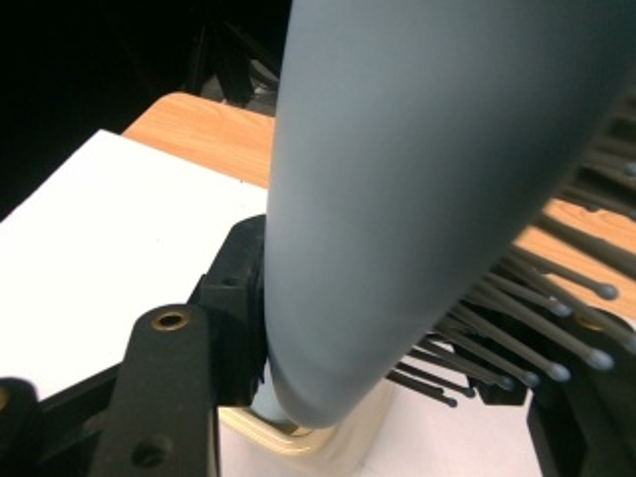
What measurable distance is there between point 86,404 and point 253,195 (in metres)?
0.321

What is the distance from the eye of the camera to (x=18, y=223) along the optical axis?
0.408 metres

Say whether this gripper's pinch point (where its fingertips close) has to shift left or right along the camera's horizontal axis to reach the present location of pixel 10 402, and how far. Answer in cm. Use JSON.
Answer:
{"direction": "left", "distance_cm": 5.0}

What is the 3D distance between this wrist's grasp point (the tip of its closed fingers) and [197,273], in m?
0.252

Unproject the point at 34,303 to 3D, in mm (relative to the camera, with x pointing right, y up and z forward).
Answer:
(-230, -53, 350)

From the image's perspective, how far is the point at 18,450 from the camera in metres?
0.053

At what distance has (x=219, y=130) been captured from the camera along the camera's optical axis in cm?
46.9

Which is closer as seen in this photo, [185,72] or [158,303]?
[158,303]

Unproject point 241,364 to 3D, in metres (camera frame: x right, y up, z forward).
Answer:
(-0.014, -0.023, 0.078)

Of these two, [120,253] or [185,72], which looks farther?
[185,72]

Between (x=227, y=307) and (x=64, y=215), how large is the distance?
393 millimetres

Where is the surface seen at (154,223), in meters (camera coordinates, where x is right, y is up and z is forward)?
(-0.143, 0.013, 0.379)

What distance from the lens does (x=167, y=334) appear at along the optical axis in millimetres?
68

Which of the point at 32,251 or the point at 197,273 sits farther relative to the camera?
the point at 32,251

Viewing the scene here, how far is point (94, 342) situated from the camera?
0.320 metres

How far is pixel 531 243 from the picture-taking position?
32.8cm

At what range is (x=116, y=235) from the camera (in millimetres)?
378

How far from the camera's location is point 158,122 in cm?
49.4

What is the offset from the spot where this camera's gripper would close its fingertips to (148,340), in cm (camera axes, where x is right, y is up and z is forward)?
(-3.6, -0.9, -4.5)

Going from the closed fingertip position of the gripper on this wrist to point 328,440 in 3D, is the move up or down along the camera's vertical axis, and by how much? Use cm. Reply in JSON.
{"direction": "down", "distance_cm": 7.5}

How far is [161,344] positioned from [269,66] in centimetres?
148.5

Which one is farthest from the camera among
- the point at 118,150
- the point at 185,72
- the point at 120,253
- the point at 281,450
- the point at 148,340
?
the point at 185,72

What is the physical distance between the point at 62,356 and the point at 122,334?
0.151 ft

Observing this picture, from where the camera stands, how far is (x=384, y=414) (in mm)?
251

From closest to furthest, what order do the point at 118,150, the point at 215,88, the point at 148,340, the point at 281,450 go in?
the point at 148,340
the point at 281,450
the point at 118,150
the point at 215,88

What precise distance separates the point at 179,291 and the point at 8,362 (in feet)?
0.446

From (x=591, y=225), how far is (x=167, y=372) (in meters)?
0.354
